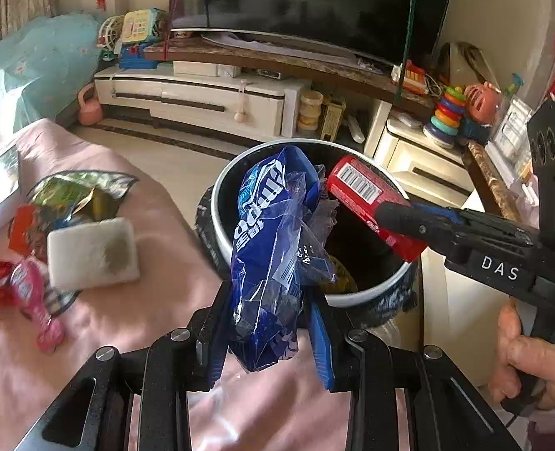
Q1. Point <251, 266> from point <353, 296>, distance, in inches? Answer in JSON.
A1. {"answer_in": 4.1}

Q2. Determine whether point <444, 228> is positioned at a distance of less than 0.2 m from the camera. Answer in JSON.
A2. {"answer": true}

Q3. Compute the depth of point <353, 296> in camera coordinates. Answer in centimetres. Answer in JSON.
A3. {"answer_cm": 17.4}

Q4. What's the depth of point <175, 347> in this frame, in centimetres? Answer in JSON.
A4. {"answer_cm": 6.9}

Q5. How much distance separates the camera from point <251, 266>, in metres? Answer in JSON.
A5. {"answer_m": 0.099}

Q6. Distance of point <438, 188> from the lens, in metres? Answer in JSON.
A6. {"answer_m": 0.884}

